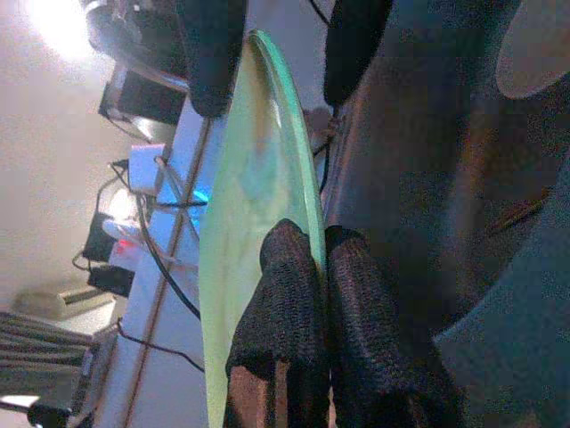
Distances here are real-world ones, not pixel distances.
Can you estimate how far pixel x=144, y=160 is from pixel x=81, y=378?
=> 29.6 cm
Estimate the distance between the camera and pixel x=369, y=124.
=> 48.0 cm
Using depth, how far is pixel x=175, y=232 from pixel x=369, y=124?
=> 30.9 cm
